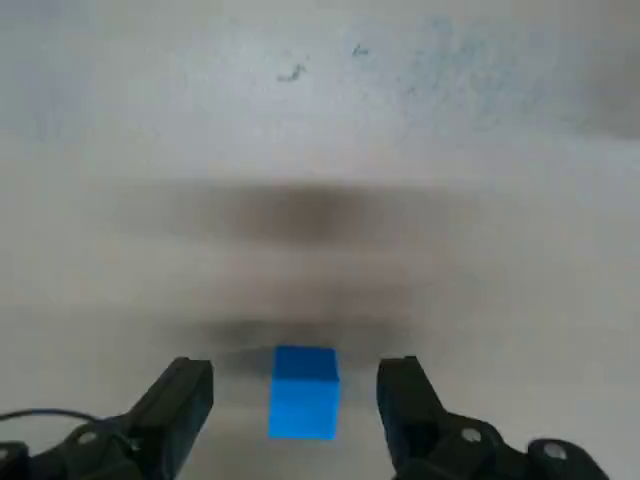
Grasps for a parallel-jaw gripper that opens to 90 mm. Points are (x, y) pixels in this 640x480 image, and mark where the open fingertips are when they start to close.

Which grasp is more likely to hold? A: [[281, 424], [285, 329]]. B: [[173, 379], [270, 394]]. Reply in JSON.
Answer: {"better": "A", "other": "finger_hits_object"}

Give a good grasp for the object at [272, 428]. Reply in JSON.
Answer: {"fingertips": [[254, 377], [352, 381]]}

